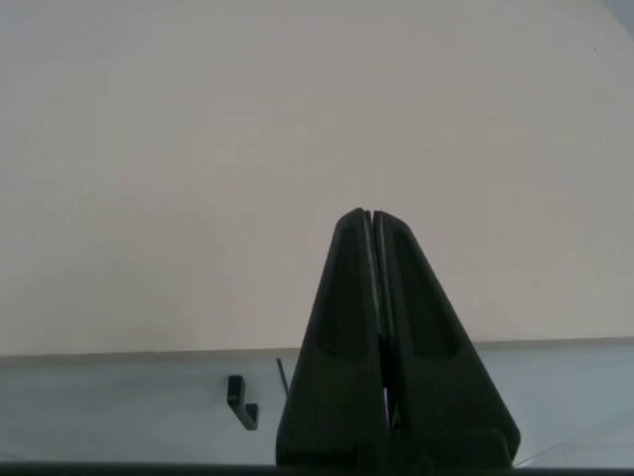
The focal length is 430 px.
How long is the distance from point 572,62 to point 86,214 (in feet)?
1.527

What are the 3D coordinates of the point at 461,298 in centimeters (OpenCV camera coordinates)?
(9.6, 4.0, 28.1)

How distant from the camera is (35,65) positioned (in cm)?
43.4

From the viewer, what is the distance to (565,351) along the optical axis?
27.5cm

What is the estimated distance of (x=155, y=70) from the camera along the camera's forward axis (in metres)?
0.425

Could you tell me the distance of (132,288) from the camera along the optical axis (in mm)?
292

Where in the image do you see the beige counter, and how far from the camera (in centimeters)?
(182, 159), 35.6 centimeters

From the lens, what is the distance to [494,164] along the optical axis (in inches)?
13.58

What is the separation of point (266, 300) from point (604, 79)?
15.10 inches

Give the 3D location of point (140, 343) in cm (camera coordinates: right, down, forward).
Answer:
(-11.0, 6.6, 27.4)

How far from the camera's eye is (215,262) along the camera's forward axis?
0.302 meters

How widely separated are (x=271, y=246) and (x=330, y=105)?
0.522 ft

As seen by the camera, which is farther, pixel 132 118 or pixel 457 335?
pixel 132 118

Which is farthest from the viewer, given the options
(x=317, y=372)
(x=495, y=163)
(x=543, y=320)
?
(x=495, y=163)

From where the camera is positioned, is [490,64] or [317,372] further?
[490,64]

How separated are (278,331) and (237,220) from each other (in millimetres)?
92

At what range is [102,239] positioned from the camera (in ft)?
1.028

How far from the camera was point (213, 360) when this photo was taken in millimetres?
279
